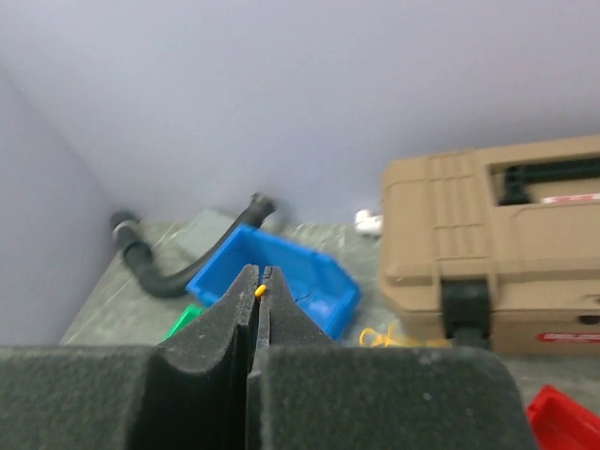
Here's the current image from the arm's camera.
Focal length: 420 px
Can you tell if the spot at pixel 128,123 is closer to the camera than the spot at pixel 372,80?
no
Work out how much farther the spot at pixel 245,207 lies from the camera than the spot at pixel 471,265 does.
approx. 435 mm
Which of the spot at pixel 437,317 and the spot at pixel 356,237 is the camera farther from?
the spot at pixel 356,237
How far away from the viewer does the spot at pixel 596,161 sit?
approx. 514 mm
